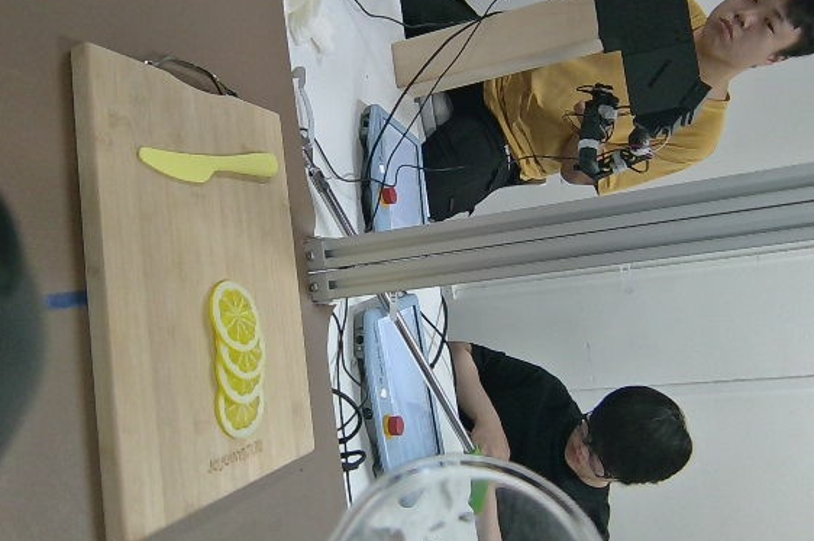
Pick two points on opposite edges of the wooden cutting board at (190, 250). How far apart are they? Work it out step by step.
Actual size ~ 32.4 cm
Opposite edges: (178, 80), (210, 503)
Apparent size = sqrt((210 - 178)**2 + (503 - 80)**2) = 424 px
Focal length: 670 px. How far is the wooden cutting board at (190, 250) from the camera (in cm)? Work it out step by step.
Distance from the camera = focal length * actual size / apparent size = 670 * 32.4 / 424 = 51.2 cm
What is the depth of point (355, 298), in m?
1.034
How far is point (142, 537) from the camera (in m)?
0.431
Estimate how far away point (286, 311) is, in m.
0.624
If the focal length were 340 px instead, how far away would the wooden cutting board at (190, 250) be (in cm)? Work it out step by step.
Distance from the camera = focal length * actual size / apparent size = 340 * 32.4 / 424 = 26.0 cm
